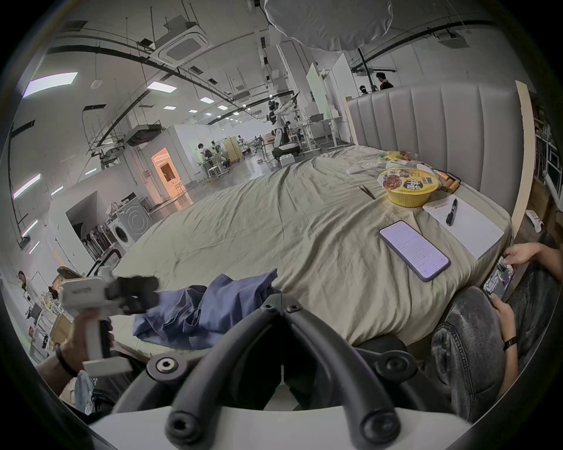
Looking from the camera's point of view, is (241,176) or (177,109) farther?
(177,109)

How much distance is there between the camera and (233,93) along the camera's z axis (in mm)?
5634

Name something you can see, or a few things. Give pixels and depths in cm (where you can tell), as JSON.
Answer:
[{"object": "phone", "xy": [414, 249], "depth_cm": 25.8}, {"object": "pen", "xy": [452, 212]}, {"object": "yellow bowl", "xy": [409, 187], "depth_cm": 34.9}, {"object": "notepad", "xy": [466, 231]}, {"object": "shirt", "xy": [213, 307]}]

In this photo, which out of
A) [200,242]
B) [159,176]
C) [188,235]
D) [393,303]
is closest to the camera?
[393,303]

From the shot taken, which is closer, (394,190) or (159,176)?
(394,190)

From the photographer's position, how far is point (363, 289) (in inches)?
9.81

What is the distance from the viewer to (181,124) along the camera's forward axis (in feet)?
18.571

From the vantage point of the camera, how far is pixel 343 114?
2937 mm

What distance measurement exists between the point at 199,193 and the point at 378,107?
4965 millimetres

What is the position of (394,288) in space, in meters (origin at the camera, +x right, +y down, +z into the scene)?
(0.187, 0.106, 0.223)

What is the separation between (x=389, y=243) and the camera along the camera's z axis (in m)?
0.300

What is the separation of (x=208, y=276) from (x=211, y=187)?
4713 mm

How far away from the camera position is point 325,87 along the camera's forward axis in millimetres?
2930

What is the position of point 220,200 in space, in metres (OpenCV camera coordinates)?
(-0.382, -0.153, 0.981)

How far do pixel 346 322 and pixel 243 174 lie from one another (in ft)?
14.997

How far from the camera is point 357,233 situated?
365mm

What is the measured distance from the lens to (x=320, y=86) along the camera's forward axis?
2.897 m

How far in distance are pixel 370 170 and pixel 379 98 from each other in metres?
0.433
